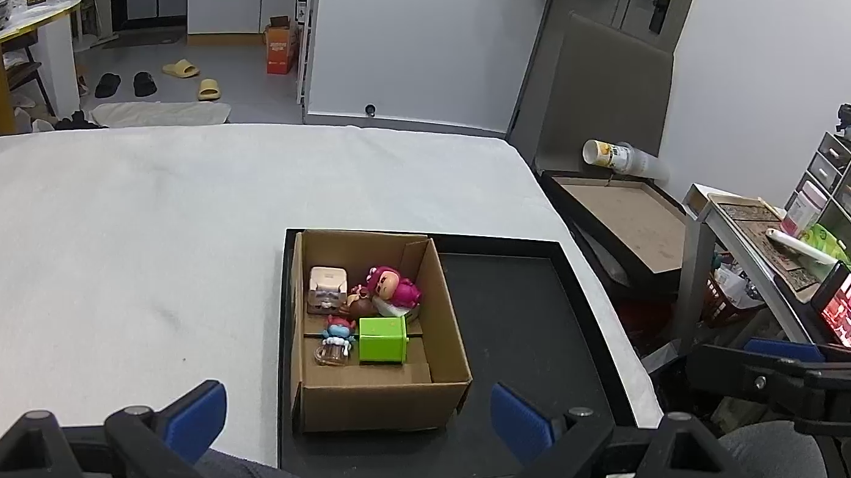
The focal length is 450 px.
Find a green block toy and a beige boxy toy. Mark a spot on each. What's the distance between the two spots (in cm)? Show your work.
Green block toy: at (382, 339), depth ≈ 47.9 cm
Beige boxy toy: at (327, 288), depth ≈ 51.5 cm
Difference across the image ≈ 8.1 cm
Depth difference = 51.5 - 47.9 = 3.6 cm
Straight-line distance = √(difference across the image² + depth difference²) = √(8.1² + 3.6²) = 8.9 cm
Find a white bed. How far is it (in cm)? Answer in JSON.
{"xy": [90, 248], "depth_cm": 58.5}
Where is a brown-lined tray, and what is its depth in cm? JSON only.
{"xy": [622, 218], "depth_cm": 87.7}
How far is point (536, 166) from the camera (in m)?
1.034
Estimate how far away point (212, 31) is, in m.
2.552
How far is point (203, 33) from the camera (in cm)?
254.7
